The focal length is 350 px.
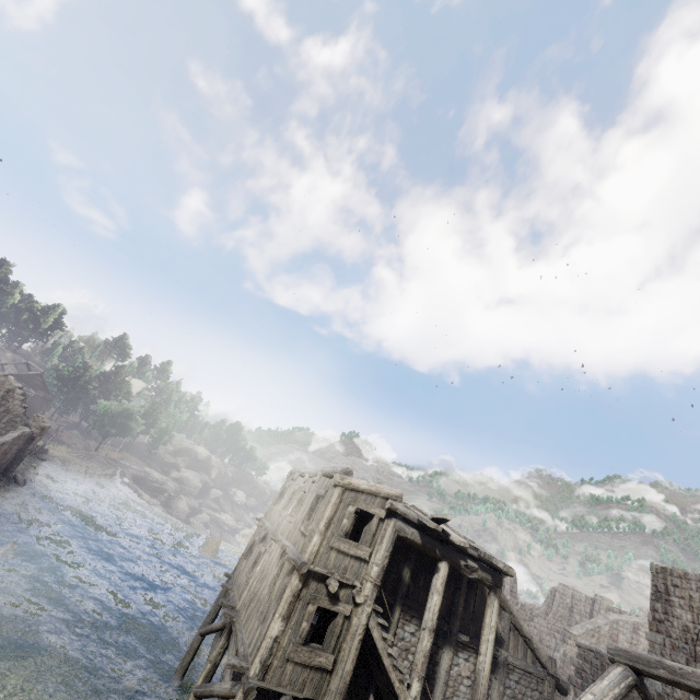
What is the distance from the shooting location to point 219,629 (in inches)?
551

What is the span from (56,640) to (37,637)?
747mm

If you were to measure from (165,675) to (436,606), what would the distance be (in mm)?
14339

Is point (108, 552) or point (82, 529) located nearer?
point (108, 552)

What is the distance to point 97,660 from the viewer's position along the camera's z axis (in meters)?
15.3

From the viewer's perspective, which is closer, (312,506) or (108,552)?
(312,506)

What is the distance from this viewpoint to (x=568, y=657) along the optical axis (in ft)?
100

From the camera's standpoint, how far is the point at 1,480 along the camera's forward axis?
2847 centimetres

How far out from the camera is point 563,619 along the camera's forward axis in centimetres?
4138

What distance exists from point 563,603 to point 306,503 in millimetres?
46741

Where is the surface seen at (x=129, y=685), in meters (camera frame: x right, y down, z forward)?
(-9.10, 13.84, 14.45)

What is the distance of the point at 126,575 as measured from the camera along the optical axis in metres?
25.2

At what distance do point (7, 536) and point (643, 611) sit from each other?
54.6 metres

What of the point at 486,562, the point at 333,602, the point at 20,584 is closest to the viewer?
the point at 333,602

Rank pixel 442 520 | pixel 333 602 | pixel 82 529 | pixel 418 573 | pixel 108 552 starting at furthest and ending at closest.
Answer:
pixel 82 529
pixel 108 552
pixel 418 573
pixel 442 520
pixel 333 602

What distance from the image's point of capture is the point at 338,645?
32.9 feet

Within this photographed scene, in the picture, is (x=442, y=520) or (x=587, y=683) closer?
(x=442, y=520)

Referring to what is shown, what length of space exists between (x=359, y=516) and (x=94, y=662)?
13.5m

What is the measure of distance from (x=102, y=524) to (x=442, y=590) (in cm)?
3649

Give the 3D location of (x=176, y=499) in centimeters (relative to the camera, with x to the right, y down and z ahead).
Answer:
(-3257, 2805, 6575)

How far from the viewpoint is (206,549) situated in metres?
42.3

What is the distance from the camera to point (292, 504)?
49.1 feet

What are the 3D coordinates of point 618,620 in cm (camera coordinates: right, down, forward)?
(2553, 2574, 3328)
